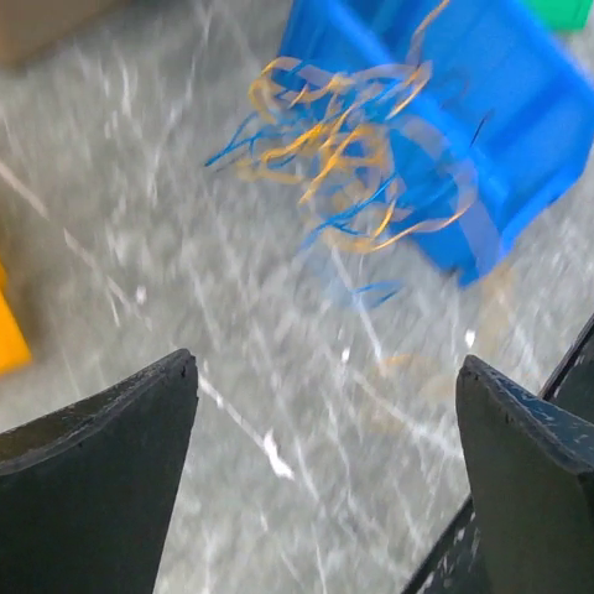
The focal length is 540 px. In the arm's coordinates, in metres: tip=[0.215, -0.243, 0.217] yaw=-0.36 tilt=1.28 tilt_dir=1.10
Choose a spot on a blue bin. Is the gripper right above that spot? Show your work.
Blue bin: at (512, 104)
Spot straight below the gripper: (218, 441)
Error right in the image: about 0.203 m
Error up in the image: about 0.275 m
Image right, in the arm's axes = (cos(yaw), sin(yaw)) = (cos(-0.36), sin(-0.36)) = (0.936, -0.352)
Image up, in the arm's axes = (-sin(yaw), cos(yaw)) = (0.352, 0.936)
Move = error right * image right + error up * image up = 0.203 * (0.936, -0.352) + 0.275 * (0.352, 0.936) = (0.287, 0.186) m
New position = tip + move = (0.215, -0.243) + (0.287, 0.186) = (0.502, -0.057) m
Distance to move = sqrt(0.287^2 + 0.186^2) = 0.342 m
Lined up (within 0.02 m)? 0.342 >= 0.02, so no
